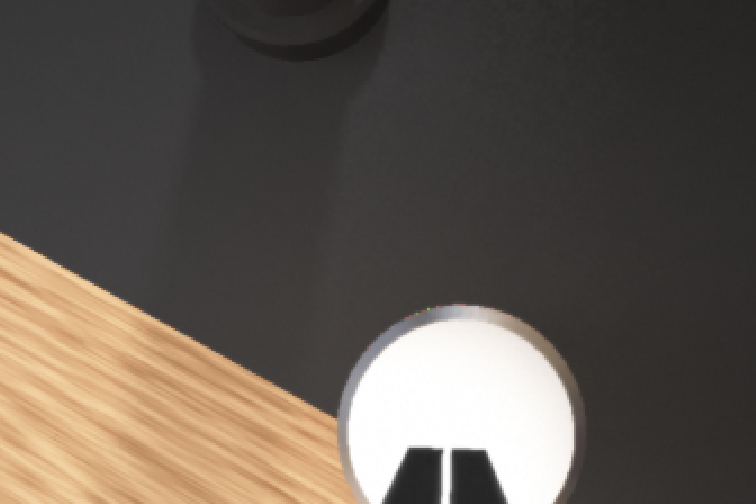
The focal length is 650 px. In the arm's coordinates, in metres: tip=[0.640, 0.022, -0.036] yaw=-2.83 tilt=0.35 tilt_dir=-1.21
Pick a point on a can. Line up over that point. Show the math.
Can: pixel (466, 403)
Spot straight below the gripper: (450, 434)
Error right in the image ≈ 0.003 m
Error up in the image ≈ 0.007 m
Image right, in the arm's axes = (cos(yaw), sin(yaw)) = (cos(-2.83), sin(-2.83)) = (-0.952, -0.307)
Image up, in the arm's axes = (-sin(yaw), cos(yaw)) = (0.307, -0.952)
Move = error right × image right + error up × image up = 0.003 × (-0.952, -0.307) + 0.007 × (0.307, -0.952) = (-0.001, -0.008) m
Target = tip + move = (0.640, 0.022) + (-0.001, -0.008) = (0.639, 0.014) m
Distance to move = √((-0.001)² + (-0.008)²) = 0.008 m
Lined up before the move (within 0.02 m)? 0.008 < 0.02, so yes
